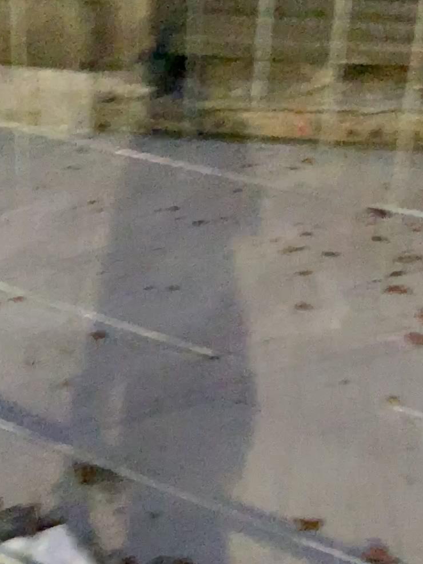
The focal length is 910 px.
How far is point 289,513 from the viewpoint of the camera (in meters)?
2.44

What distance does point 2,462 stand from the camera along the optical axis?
8.67 ft

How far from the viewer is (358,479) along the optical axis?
264cm

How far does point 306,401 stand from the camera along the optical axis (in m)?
3.06

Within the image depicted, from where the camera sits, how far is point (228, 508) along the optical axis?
8.03 feet
